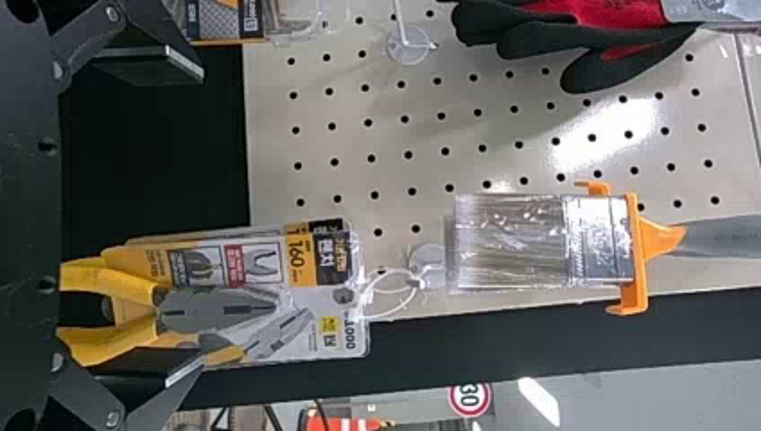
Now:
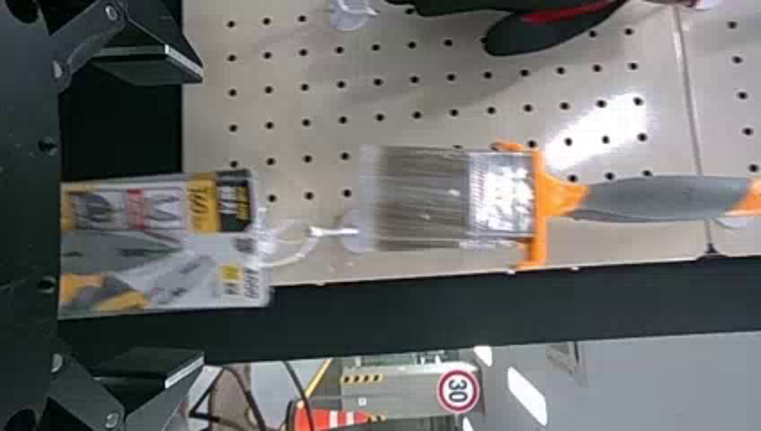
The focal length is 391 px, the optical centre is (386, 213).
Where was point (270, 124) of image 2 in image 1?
[334, 161]
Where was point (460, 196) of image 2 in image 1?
[558, 243]
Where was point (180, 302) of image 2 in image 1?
[279, 355]
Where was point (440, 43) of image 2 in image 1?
[502, 75]
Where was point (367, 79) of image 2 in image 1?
[430, 114]
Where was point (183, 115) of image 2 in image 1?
[248, 154]
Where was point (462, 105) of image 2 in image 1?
[526, 136]
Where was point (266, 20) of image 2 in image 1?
[326, 56]
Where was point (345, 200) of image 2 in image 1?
[414, 235]
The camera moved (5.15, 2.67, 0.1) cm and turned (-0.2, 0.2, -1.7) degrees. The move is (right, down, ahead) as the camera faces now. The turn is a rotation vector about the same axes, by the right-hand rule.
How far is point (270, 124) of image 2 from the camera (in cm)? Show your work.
Match in image 1: (334, 161)
Lens distortion: small
With the camera's turn undone = (334, 161) rotated by (0.2, -0.2, 1.7) degrees = (334, 158)
Parallax in x = 334 - 270 = 64 px
Pixels from centre = 334 - 386 = -52 px
Depth = (focal length * move right - pixels from centre * move ahead) / parallax = (391 * 5.15 - (-52) * 0.1) / 64 = (2013.65 - (-5.2)) / 64 = 2018.85 / 64 = 31.5 cm
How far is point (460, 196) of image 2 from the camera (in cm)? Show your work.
Match in image 1: (558, 243)
Lens distortion: small
With the camera's turn undone = (558, 243) rotated by (0.2, -0.2, 1.7) degrees = (555, 247)
Parallax in x = 555 - 460 = 95 px
Pixels from centre = 555 - 386 = 169 px
Depth = (focal length * move right - pixels from centre * move ahead) / parallax = (391 * 5.15 - 169 * 0.1) / 95 = (2013.65 - 16.9) / 95 = 1996.75 / 95 = 21.0 cm
